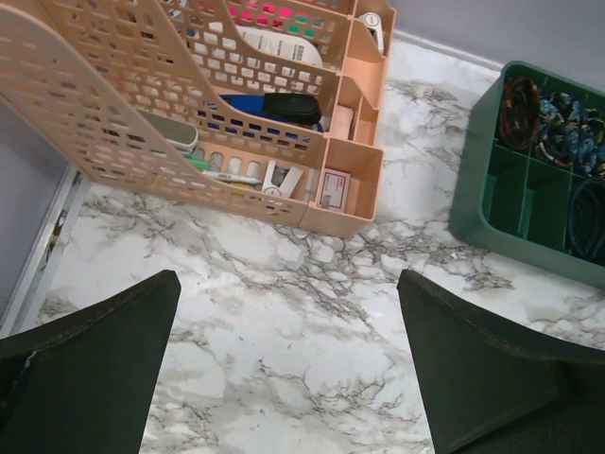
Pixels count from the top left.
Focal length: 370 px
How far is the peach perforated desk organizer @ x=113, y=123 from me, looking through this camera? Roughly is fine. approximately 0.28 metres
Please tell me the depth of pixel x=243, y=70 as seen from the camera. Roughly is fine. approximately 0.45 metres
What's the depth to pixel x=404, y=104? Roughly is fine. approximately 0.53 metres
